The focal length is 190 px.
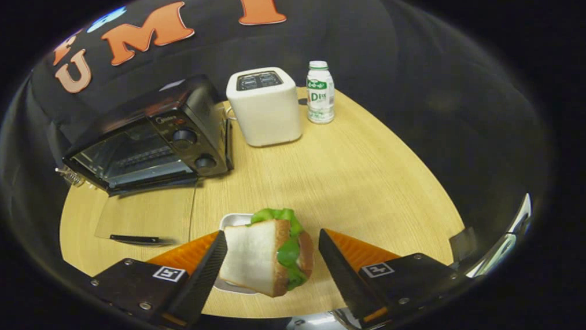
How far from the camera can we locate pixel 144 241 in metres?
0.234

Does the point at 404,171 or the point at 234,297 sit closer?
the point at 234,297

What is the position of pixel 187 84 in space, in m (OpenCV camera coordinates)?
(-0.193, -0.179, 0.287)

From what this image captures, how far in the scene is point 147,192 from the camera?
0.344 m

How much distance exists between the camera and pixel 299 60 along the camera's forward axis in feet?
1.858

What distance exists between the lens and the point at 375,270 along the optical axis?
0.073 meters

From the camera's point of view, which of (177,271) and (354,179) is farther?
(354,179)

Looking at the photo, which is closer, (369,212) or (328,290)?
(328,290)

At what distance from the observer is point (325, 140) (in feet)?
1.331

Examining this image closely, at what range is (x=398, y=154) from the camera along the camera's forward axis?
0.363 m

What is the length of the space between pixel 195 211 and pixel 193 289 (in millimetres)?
280

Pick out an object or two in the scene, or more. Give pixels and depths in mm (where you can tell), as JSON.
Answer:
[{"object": "small white bottle", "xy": [320, 92], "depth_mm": 374}, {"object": "small white plate", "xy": [233, 222]}, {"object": "black toaster oven", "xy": [150, 139]}, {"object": "round wooden table", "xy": [358, 185], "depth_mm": 318}, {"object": "white slot toaster", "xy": [266, 107], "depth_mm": 314}]

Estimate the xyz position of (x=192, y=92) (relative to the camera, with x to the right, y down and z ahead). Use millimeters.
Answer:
(-155, -134, 250)

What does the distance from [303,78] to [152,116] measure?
0.567 meters

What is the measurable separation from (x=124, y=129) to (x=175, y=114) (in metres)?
0.100

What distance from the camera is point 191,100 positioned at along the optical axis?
0.234m

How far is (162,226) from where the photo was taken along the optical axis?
0.284 m

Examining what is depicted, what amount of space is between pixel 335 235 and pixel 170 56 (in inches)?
27.70
